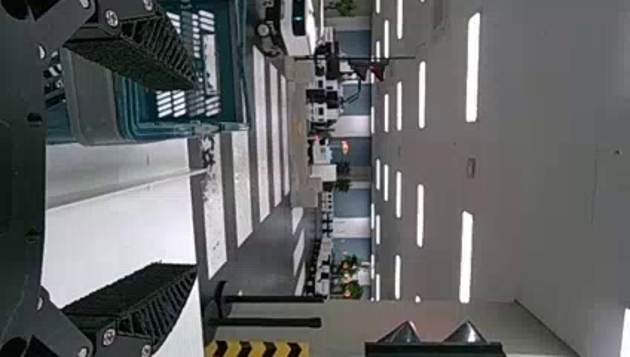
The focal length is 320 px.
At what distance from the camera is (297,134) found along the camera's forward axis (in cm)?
711.7

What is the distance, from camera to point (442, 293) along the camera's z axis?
17.005 feet

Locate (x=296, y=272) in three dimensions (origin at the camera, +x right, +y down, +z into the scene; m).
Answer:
(-0.430, 2.205, 7.399)

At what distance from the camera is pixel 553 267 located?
8.140 ft

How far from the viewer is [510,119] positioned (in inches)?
122.12

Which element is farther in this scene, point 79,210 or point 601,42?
point 601,42

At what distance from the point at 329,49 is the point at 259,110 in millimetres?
5203

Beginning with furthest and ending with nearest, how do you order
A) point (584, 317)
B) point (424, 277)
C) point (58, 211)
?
point (424, 277)
point (584, 317)
point (58, 211)

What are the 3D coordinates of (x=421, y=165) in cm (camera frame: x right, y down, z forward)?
(213.9, -22.4, 649.9)

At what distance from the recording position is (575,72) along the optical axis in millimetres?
2235

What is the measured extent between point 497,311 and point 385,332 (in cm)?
105.8

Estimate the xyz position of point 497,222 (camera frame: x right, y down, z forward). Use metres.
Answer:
(1.916, 0.479, 3.378)

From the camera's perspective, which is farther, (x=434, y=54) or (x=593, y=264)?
(x=434, y=54)

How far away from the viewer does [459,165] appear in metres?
4.404

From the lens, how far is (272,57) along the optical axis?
15.438 ft

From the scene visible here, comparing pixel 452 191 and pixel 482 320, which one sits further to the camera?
pixel 452 191

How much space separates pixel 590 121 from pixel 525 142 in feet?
2.434

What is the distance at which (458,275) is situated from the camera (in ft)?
14.637

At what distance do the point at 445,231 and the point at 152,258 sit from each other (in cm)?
510.5

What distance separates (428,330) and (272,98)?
3.808m

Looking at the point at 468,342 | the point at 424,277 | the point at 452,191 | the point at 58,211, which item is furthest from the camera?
the point at 424,277

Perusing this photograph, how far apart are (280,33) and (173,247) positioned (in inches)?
161.83

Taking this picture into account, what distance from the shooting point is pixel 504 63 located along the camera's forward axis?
10.496ft
